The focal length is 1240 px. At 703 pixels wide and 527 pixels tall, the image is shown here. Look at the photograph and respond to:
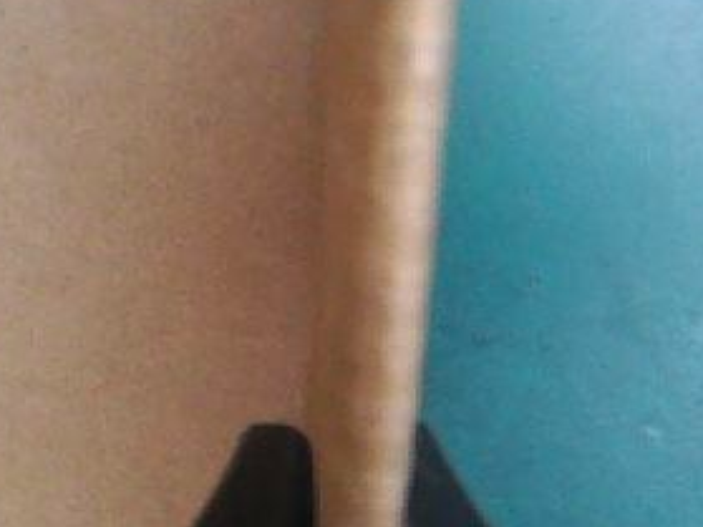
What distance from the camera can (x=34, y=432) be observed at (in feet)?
0.580

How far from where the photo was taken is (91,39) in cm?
15.6

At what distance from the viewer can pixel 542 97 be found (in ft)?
0.544

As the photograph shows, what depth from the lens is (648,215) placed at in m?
0.170

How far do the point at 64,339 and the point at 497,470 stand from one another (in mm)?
64

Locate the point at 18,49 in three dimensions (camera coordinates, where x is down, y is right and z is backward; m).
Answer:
(-0.027, -0.042, -0.157)

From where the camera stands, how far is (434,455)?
0.367 feet

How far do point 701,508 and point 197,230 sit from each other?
0.268ft

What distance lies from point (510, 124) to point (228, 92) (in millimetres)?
38

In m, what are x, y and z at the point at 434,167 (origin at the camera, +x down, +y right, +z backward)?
(-0.013, 0.011, -0.165)

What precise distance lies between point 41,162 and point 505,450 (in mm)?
76

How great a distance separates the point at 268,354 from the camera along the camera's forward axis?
0.174 metres

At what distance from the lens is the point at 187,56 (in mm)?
158

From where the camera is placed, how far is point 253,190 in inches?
6.51

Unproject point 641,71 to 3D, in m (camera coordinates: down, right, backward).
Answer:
(-0.025, 0.038, -0.164)

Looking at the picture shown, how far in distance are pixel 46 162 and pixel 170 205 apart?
0.056 ft

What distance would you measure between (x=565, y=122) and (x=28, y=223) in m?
0.073

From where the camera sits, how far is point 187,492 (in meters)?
0.180
